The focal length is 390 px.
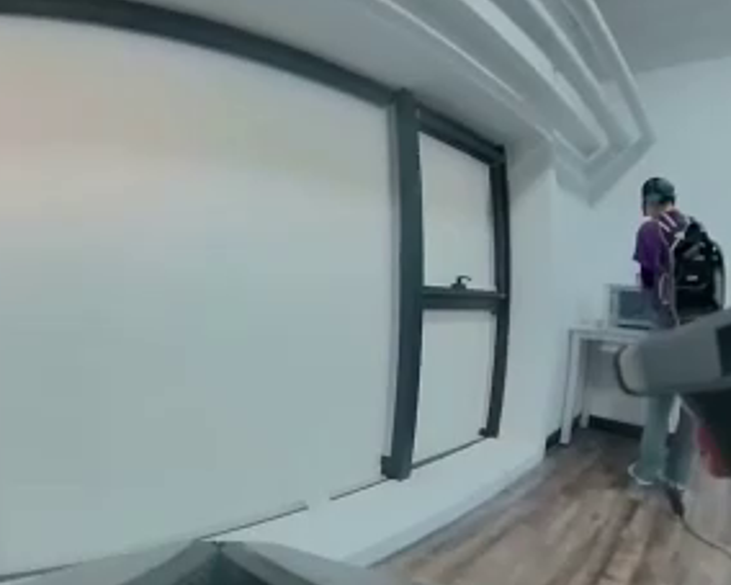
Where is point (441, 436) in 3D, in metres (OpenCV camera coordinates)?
(0.427, 0.739, 2.059)

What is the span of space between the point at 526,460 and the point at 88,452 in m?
2.138

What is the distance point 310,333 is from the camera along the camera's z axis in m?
1.399

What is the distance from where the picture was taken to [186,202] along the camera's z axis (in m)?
1.068

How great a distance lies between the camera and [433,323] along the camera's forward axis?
1959 mm

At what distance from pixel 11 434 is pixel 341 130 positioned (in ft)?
5.133

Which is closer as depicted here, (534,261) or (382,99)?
(382,99)

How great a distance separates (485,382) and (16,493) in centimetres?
236.0

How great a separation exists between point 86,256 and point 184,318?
0.338 metres

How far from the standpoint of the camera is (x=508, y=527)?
150.6 cm

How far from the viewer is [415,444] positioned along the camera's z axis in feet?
6.218

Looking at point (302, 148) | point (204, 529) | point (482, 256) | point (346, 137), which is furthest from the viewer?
point (482, 256)

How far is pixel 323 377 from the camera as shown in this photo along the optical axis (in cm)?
144.0

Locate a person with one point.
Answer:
(665,266)

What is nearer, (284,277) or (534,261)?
(284,277)

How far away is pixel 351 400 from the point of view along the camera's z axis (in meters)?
1.552

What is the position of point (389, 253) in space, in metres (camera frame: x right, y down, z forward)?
(0.105, -0.163, 1.732)

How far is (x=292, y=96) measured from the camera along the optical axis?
1.389 m
